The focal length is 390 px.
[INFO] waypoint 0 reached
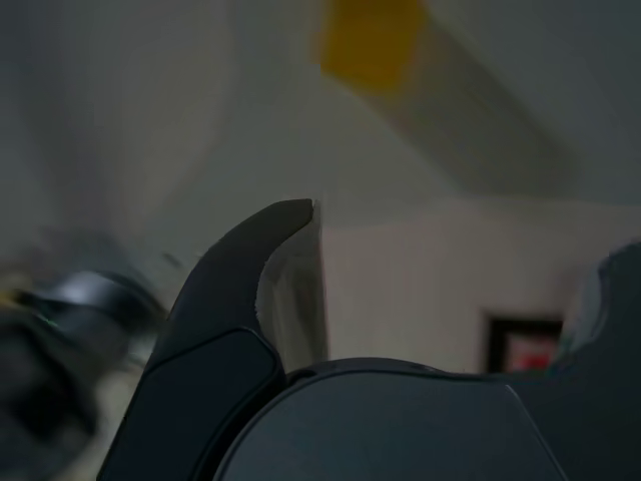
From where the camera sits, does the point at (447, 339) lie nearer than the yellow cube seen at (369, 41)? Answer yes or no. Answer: No.
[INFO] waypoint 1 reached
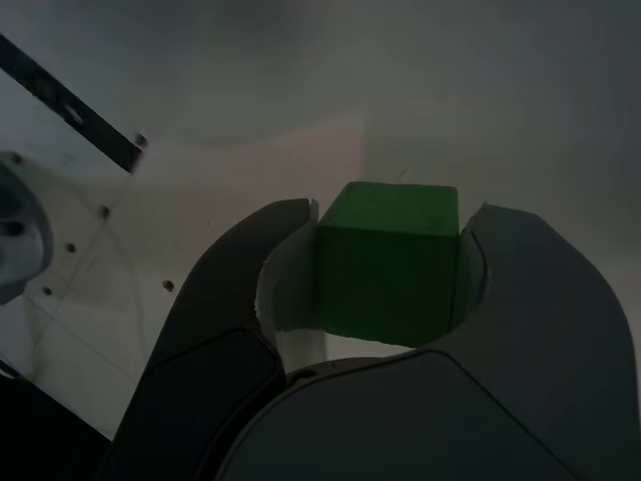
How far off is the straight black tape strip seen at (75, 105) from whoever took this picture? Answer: 24 cm.
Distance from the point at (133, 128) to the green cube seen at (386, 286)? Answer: 20 cm.
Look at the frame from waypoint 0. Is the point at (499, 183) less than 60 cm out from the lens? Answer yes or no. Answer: Yes.
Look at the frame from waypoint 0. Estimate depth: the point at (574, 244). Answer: 22 cm.
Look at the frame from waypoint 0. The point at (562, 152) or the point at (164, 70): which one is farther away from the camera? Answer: The point at (164, 70).
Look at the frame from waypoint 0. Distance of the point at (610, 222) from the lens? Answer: 21 cm.
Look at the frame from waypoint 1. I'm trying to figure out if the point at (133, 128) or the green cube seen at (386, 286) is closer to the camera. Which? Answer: The green cube seen at (386, 286).
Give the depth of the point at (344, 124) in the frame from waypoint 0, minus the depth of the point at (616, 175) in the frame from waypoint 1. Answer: 5 cm.
